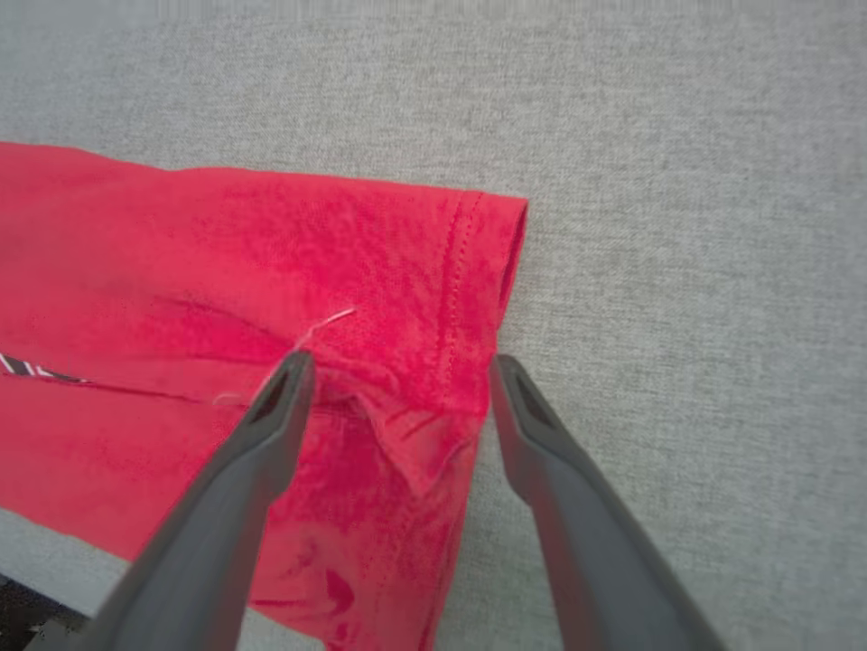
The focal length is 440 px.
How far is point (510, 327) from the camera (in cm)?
13.4
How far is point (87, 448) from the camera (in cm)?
16.3
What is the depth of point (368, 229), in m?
0.132
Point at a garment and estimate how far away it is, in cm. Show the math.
Pixel: (168, 271)
Endpoints: (123, 557), (166, 170)
Size in pixels = sqrt((166 - 123)^2 + (557 - 170)^2) = 389 px
True size ≈ 14.0 cm
Distance = focal length * true size / size in pixels = 440 * 14.0 / 389 = 15.8 cm
